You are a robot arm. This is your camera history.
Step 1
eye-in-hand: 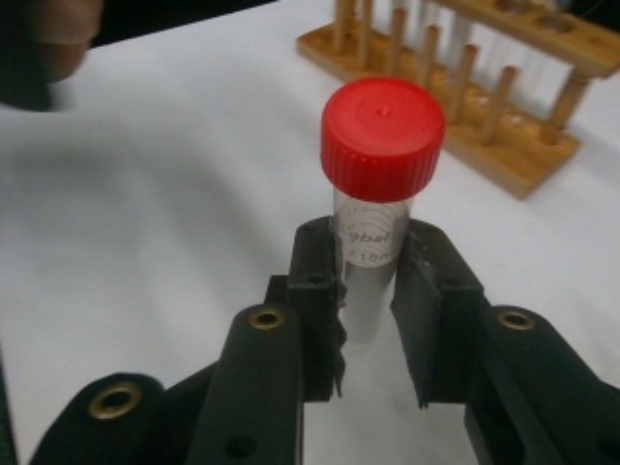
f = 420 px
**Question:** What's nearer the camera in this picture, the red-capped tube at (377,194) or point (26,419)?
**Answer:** the red-capped tube at (377,194)

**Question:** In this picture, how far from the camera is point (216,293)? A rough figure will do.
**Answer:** 238 mm

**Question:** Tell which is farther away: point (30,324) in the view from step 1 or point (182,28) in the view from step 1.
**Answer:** point (182,28) in the view from step 1

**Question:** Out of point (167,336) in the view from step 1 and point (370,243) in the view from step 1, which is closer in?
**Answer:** point (370,243) in the view from step 1

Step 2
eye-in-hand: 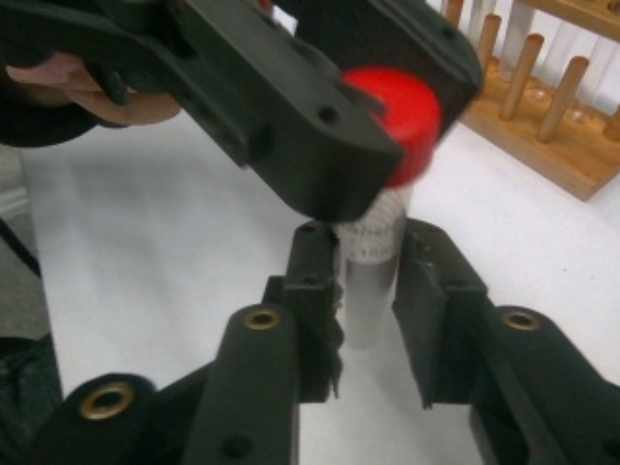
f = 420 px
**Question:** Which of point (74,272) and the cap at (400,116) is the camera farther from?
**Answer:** point (74,272)

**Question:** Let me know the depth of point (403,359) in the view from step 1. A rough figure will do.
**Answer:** 212 mm

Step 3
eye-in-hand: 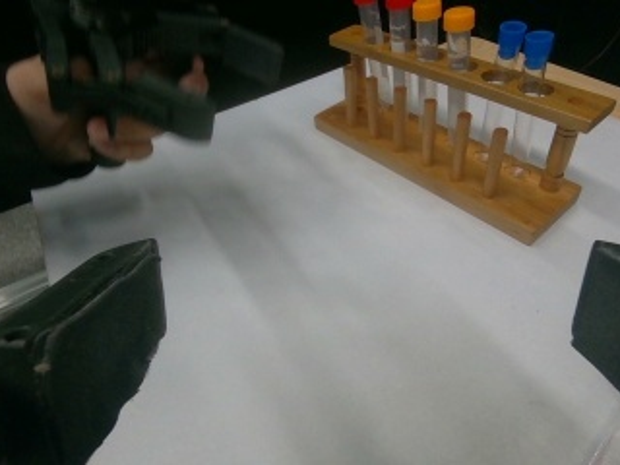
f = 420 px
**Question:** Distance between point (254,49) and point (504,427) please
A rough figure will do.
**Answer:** 265 mm

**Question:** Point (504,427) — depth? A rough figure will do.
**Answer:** 213 mm

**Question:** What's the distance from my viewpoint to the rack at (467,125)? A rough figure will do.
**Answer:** 292 mm

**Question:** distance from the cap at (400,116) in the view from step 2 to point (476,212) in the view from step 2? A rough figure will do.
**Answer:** 200 mm

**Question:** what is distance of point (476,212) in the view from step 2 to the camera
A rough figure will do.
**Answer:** 256 mm

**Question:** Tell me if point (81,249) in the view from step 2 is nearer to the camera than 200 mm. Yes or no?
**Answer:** no

